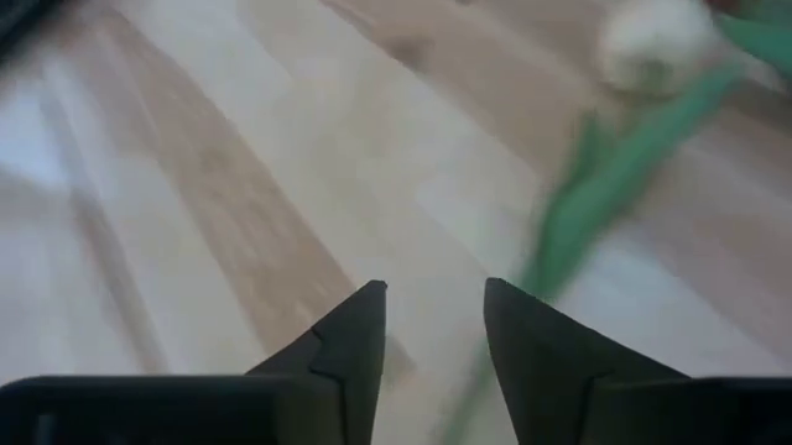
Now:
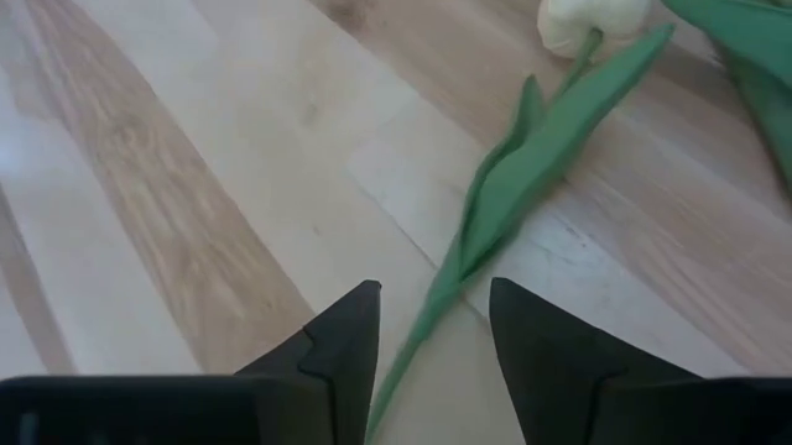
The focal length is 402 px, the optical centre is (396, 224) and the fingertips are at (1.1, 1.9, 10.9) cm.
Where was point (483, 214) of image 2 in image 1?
[549, 241]
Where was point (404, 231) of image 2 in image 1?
[471, 256]
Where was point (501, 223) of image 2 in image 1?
[567, 249]
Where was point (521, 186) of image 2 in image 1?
[584, 215]
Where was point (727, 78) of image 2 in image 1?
out of view
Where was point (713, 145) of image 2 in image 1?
[787, 175]
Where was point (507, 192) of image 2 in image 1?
[573, 221]
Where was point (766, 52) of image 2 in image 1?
out of view
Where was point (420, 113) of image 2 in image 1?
[482, 147]
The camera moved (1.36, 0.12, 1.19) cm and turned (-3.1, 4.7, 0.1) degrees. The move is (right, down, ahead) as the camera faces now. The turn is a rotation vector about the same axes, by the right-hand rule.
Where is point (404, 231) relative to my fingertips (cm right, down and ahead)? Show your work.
Match in image 1: (471, 256)
Lens distortion: small
Without the rotation = (471, 256) rotated by (3.1, -4.7, -0.1) degrees = (437, 234)
Disparity in x = 437 - 404 = 33 px
Pixels from centre = 437 - 396 = 41 px
Depth = (focal length · move right - pixels from centre · move ahead) / disparity = (402 · 1.36 - 41 · 1.19) / 33 = (546.72 - 48.79) / 33 = 497.93 / 33 = 15.1 cm
Right of the camera = (x - centre x) · depth / focal length = (404 - 396) · 15.1 / 402 = 0.3 cm
Down from the camera = (y - centre y) · depth / focal length = (231 - 224) · 15.1 / 402 = 0.3 cm
From the fingertips = (right, down, depth) - fingertips = (0.3, 0.3, 15.1) - (1.1, 1.9, 10.9) = (-0.8, -1.6, 4.2) cm
Between the fingers? no
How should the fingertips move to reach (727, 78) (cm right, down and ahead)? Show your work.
Match in image 1: out of view, so can't triangulate
Depth ≈ 13.9 cm
Right of the camera ≈ 11.6 cm
Down from the camera ≈ -5.1 cm
From the fingertips = (right, down, depth) - fingertips = (11.6, -5.1, 13.9) - (1.1, 1.9, 10.9) = (10.5, -7.0, 3.0) cm
Between the fingers? no
